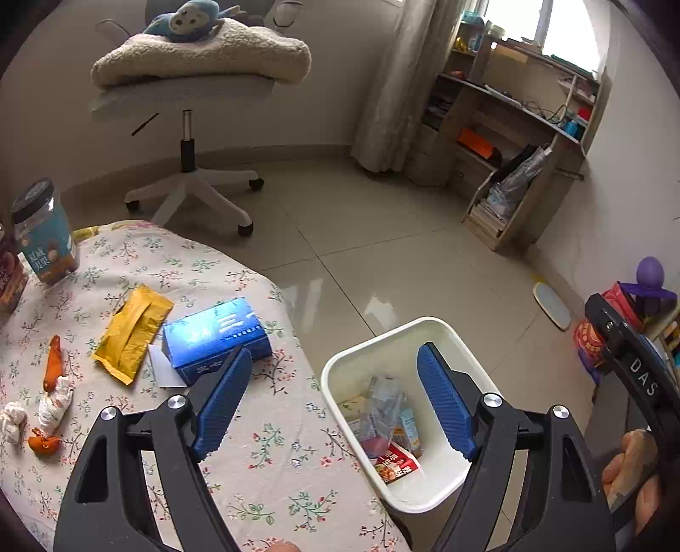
The spot at <228, 413> sits 80 millimetres from the camera.
The range offset of the spot at <549, 231> beyond the spot at <440, 410> is 961 millimetres.
A string stretched from the spot at <446, 342> to the spot at <228, 413> would measure 365 millimetres.
The camera sees the spot at <293, 110> at a depth of 1118 millimetres.
